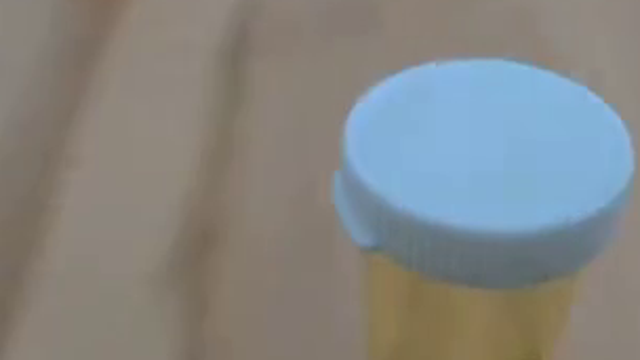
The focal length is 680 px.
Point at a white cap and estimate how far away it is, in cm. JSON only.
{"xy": [487, 165], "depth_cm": 5.9}
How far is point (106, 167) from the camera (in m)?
0.203
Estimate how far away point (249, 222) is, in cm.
19.8
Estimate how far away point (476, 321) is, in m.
0.064
